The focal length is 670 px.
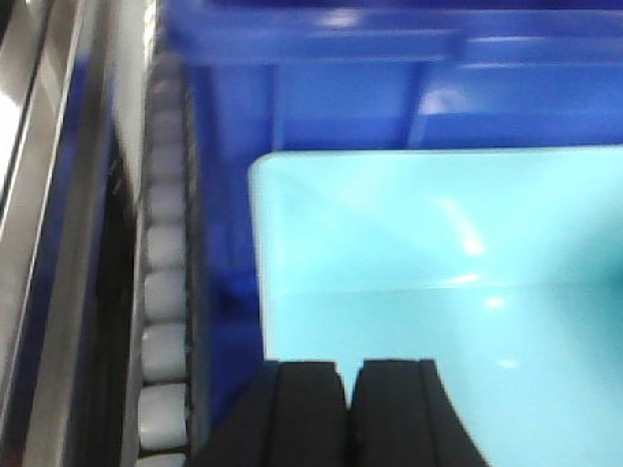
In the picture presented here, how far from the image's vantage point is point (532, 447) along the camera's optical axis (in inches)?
13.55

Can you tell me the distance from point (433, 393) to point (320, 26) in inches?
8.25

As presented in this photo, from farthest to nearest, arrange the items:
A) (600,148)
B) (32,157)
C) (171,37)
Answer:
1. (32,157)
2. (600,148)
3. (171,37)

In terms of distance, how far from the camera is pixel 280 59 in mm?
285

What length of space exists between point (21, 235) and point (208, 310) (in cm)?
11.5

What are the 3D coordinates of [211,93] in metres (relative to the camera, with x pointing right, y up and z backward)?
(-0.045, 0.063, -0.302)

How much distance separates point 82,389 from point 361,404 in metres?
0.30

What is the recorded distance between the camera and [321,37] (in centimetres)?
28.0

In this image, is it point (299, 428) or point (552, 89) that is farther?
point (552, 89)

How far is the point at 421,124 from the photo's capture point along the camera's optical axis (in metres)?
0.32

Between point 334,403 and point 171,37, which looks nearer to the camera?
point 334,403

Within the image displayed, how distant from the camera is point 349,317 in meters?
0.38

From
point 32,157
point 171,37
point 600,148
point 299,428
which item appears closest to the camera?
point 299,428

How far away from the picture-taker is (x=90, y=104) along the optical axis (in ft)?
1.64

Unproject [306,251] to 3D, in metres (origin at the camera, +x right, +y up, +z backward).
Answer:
(-0.003, -0.010, -0.366)

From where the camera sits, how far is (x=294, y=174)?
1.090 ft

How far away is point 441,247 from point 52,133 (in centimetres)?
28.1

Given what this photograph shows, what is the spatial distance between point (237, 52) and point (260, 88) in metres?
0.02

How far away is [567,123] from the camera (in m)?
0.33

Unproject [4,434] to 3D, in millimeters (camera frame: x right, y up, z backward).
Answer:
(-143, -94, -325)

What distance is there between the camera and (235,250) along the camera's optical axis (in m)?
0.40

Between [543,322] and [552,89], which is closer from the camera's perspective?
[552,89]
